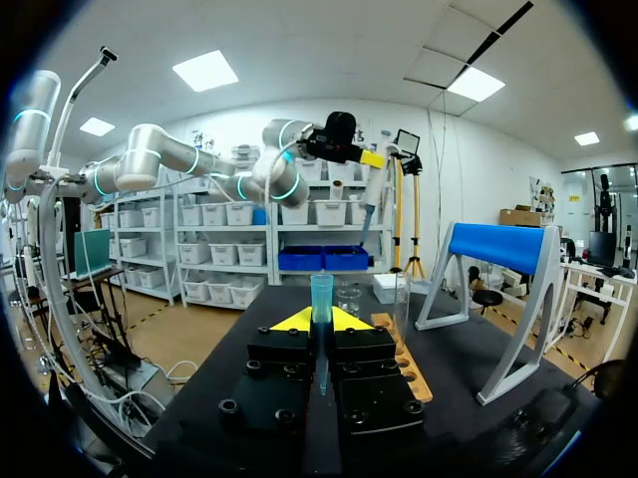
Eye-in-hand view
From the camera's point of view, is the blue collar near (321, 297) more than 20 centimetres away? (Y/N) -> N
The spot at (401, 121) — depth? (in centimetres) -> Roughly 239.5 centimetres
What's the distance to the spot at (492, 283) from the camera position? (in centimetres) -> Roughly 199.3 centimetres
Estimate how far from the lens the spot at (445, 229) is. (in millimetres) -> Roughly 2498 millimetres
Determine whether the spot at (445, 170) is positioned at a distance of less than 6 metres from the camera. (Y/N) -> Y
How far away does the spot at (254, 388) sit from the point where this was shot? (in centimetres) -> Roughly 6.1 centimetres
